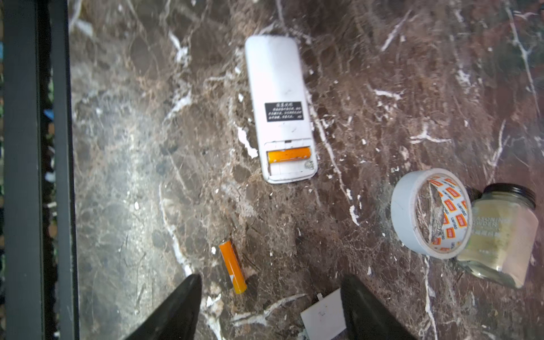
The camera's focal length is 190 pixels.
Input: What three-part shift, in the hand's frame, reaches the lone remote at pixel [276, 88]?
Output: 9 mm right, 76 mm up and 133 mm forward in the hand's frame.
